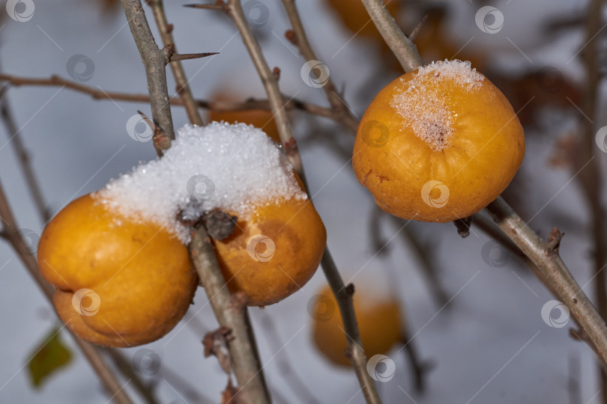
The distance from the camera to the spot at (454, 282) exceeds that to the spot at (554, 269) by 5.4 in.
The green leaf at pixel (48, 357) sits 9.2 in from the camera.
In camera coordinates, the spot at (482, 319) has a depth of 10.5 in.
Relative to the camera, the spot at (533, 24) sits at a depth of 10.5 in.
